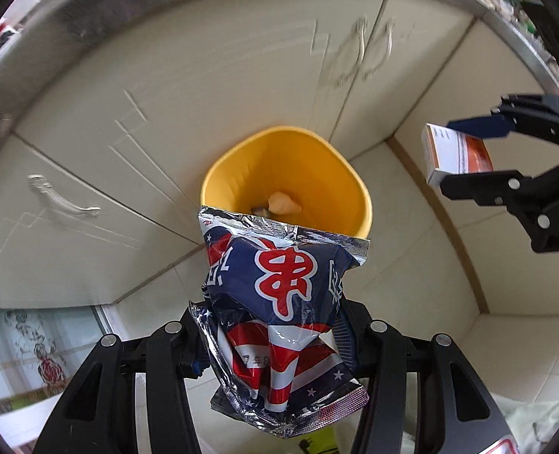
Please report the distance between the lens and pixel x=427, y=71. Report lengths in centimetres. A rough figure will do. Don't use digits.
forty-two centimetres

How far is pixel x=118, y=106 from me, looking through this camera? Report lengths in centimetres. A rough figure will do. Don't use digits.
fifteen centimetres

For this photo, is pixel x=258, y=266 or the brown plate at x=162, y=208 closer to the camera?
not in the image

Check whether the camera can see a yellow trash bin. Return a boolean.
true

